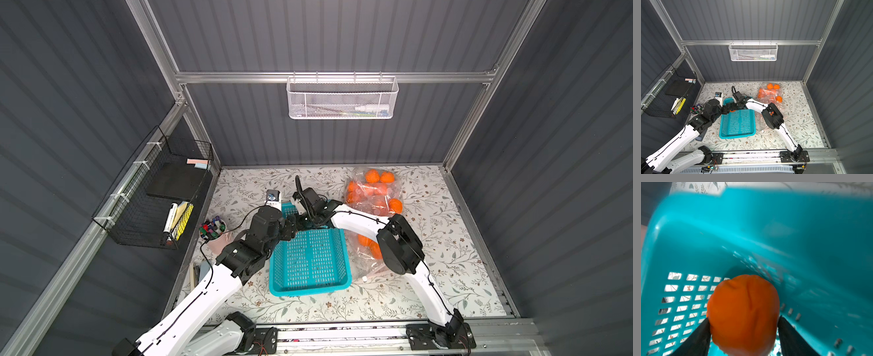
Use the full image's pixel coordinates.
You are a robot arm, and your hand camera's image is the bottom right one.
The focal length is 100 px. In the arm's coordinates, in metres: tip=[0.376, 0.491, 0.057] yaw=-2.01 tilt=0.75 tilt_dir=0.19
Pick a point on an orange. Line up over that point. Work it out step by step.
Orange: pixel (744, 302)
Spot straight below the gripper: (747, 322)
Gap right in the image ≈ 0.008 m (as if seen from straight overhead; perspective puts the point's pixel left of the landing spot)
Gap up in the image ≈ 0.021 m
Image right, in the arm's axes = (cos(yaw), sin(yaw)) = (cos(-2.01), sin(-2.01)) = (-0.425, -0.905)
Image up, in the arm's axes = (-sin(yaw), cos(yaw)) = (0.905, -0.425)
Move = gap right × image right + gap up × image up = 0.008 × (-0.425, -0.905) + 0.021 × (0.905, -0.425) = (0.016, -0.016) m
New position = tip + move = (0.376, 0.491) + (0.016, -0.016) = (0.392, 0.475) m
Length of the move = √(0.016² + (-0.016)²) = 0.023 m
Lined up already (within 0.02 m)? 0.023 ≥ 0.02, so no
